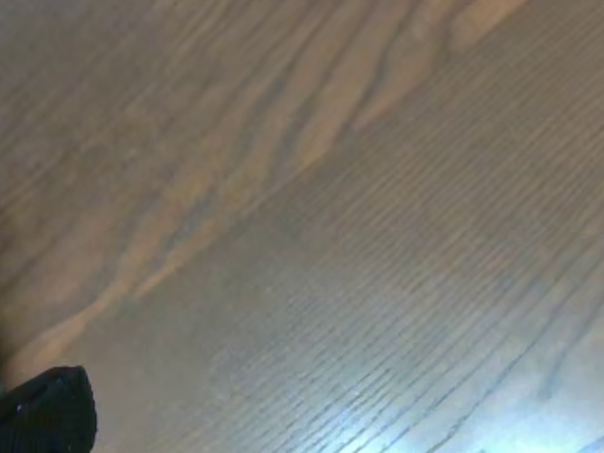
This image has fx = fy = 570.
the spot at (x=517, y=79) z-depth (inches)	11.4
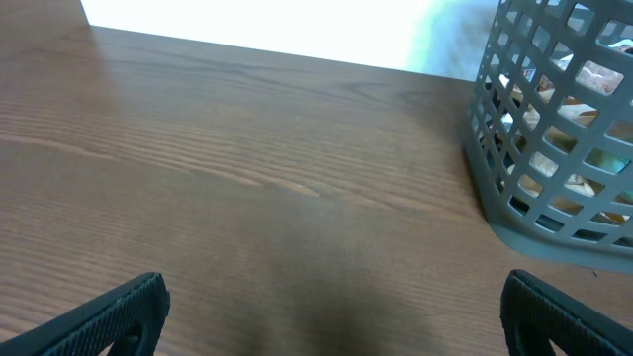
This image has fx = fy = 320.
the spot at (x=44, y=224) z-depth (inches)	10.7
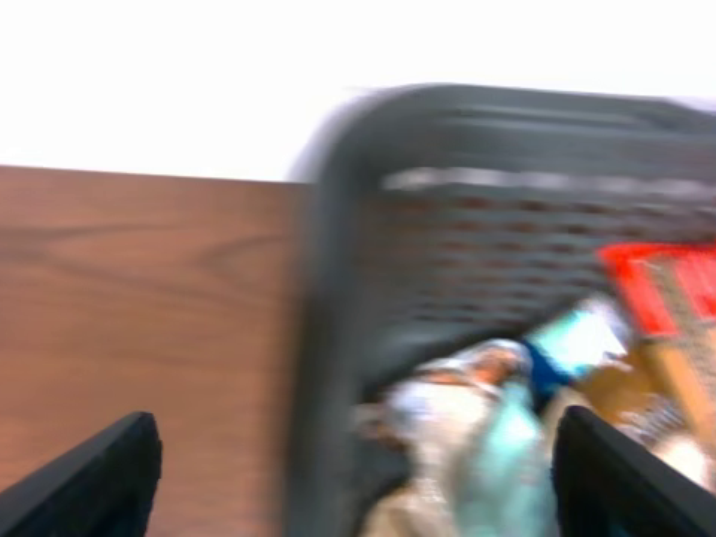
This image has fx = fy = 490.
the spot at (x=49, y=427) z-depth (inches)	16.1
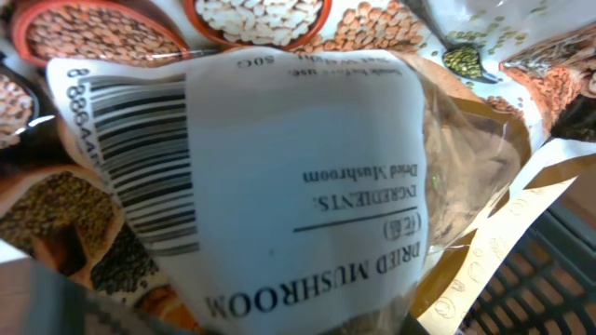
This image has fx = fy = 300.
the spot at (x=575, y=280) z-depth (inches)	10.6
